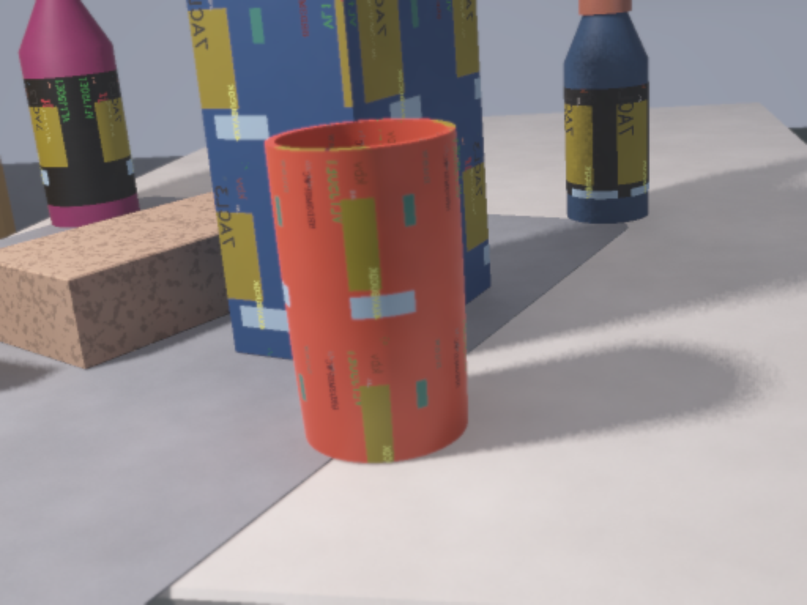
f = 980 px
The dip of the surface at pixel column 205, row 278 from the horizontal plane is 90 deg.
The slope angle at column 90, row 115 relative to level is 90 deg.
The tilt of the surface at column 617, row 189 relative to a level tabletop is 90 deg.
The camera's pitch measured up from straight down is 72 deg.
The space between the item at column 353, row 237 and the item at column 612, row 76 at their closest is 25.2 centimeters.
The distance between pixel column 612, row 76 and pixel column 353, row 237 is 31.2 centimeters.
